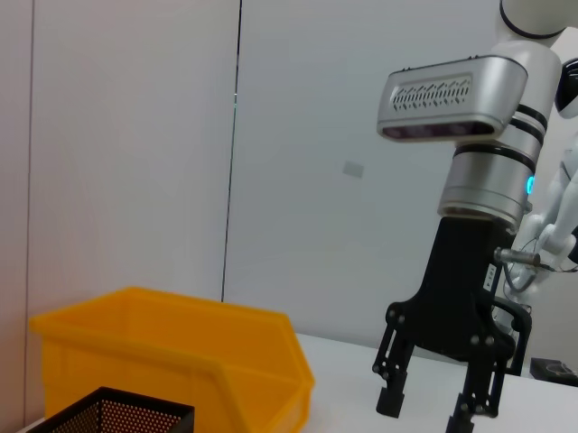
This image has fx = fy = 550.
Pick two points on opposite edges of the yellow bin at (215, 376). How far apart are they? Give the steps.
Real span ~ 24.0 cm
Opposite edges: (42, 346), (312, 376)
Span in pixels = sqrt((312 - 42)**2 + (376 - 346)**2) = 272 px
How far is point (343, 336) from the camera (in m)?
0.845
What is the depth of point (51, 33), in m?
0.512
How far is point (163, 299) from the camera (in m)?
0.572
